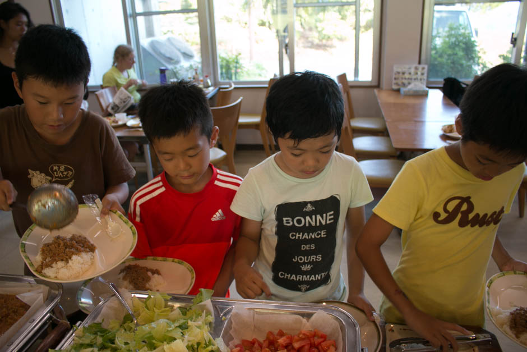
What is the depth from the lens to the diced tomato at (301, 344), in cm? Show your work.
Opposite edges: (292, 345), (309, 345)
Physical span across the view ≈ 3.4 cm
Span in the image = 309 − 292 = 17 px
Focal length ≈ 380 px
Depth = focal length × physical span ÷ span in the image = 380 × 3.4 ÷ 17 = 76.0 cm
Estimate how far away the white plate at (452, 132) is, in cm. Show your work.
Opposite edges: (442, 125), (460, 137)
Physical span across the view ≈ 13.9 cm
Span in the image = √((460 − 442)² + (137 − 125)²) = 22 px
Depth = focal length × physical span ÷ span in the image = 380 × 13.9 ÷ 22 = 240.1 cm
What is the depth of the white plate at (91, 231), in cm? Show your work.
Opposite edges: (26, 265), (131, 222)
Physical span across the view ≈ 31.8 cm
Span in the image = √((131 − 26)² + (265 − 222)²) = 113 px
Depth = focal length × physical span ÷ span in the image = 380 × 31.8 ÷ 113 = 106.9 cm
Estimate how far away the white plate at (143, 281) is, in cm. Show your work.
Opposite edges: (76, 294), (194, 271)
Physical span across the view ≈ 31.2 cm
Span in the image = √((194 − 76)² + (294 − 271)²) = 120 px
Depth = focal length × physical span ÷ span in the image = 380 × 31.2 ÷ 120 = 98.8 cm
